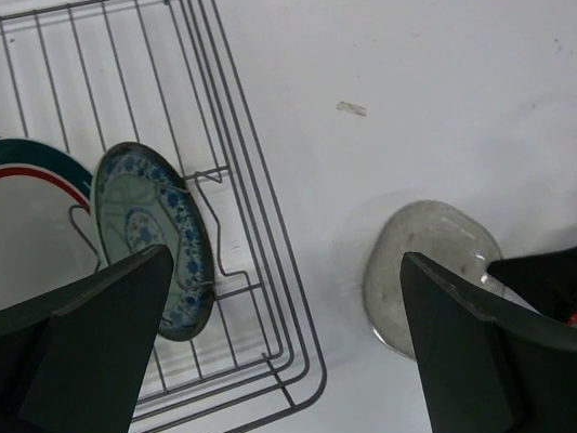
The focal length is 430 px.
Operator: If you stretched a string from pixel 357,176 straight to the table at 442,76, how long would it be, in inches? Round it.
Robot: 6 inches
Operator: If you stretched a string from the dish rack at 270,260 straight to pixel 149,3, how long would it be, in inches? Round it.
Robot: 11 inches
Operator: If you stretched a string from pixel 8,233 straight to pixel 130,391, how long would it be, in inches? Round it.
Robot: 8 inches
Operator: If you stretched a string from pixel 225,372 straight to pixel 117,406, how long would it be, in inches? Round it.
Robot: 11 inches
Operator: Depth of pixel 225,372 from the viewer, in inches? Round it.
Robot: 15 inches
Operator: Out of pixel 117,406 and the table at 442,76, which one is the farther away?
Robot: the table at 442,76
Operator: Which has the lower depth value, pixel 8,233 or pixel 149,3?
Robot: pixel 8,233
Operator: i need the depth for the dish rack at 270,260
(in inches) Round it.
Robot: 16 inches
